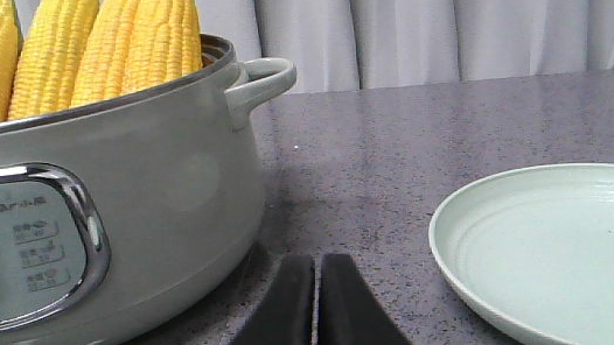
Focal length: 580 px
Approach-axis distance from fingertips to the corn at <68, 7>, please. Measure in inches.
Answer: 12.5 inches from the fingertips.
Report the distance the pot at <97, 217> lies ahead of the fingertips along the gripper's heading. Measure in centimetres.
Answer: 13.0 centimetres ahead.
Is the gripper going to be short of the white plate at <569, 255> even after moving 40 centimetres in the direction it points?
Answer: no
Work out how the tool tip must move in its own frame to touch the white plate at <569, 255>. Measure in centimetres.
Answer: You'd move 14.7 centimetres to the right, 10.3 centimetres down and 18.9 centimetres forward.
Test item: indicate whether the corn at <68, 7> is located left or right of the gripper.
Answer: Left, I think.
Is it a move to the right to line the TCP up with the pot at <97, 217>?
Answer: no
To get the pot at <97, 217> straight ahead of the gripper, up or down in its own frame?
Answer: For pointing at the pot at <97, 217>, the required vertical shift in the gripper's frame is down.
